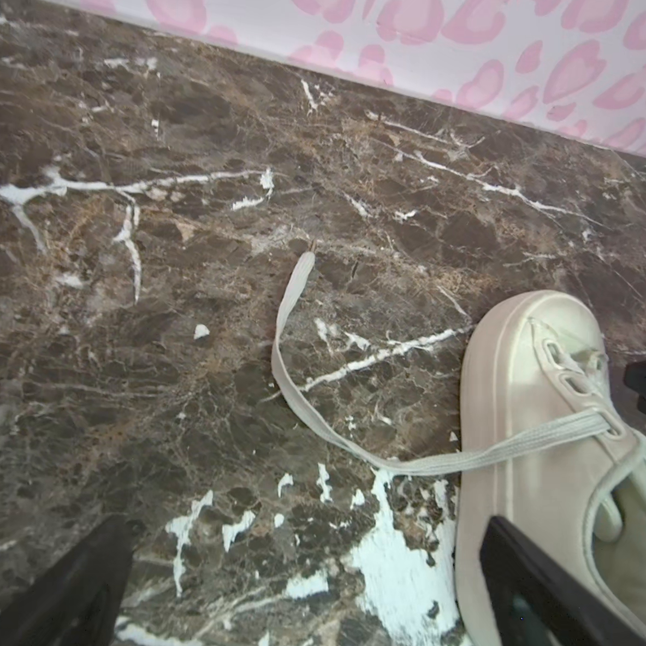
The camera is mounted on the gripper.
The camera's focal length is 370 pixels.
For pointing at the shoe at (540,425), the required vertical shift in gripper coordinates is down.
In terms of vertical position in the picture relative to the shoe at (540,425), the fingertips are further down.
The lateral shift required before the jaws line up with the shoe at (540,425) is 14.0 cm right.
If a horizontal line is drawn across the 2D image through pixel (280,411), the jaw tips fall below it.
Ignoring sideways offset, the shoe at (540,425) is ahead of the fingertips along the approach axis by 10.3 cm.
